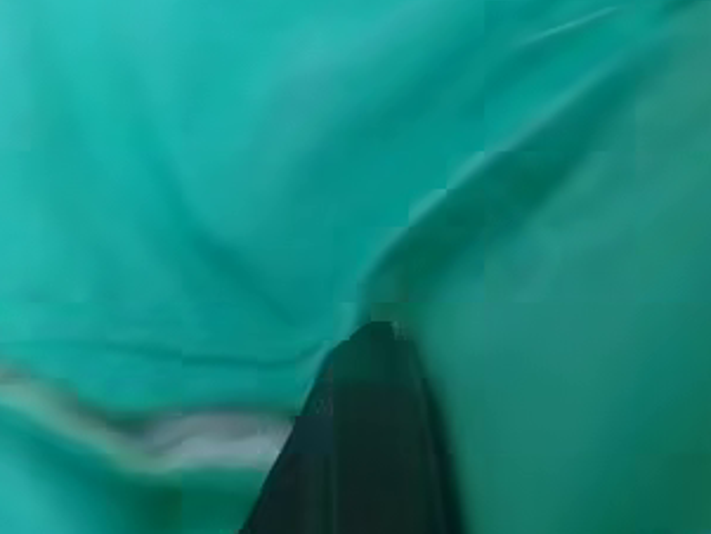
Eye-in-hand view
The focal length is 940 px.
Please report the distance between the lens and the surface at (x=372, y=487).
Approximately 66 mm.
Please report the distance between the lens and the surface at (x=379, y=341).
Approximately 80 mm.
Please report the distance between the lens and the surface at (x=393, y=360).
Approximately 77 mm.
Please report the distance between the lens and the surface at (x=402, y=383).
Approximately 75 mm.
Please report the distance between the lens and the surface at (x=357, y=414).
Approximately 71 mm.
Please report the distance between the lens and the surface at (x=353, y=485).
Approximately 66 mm.
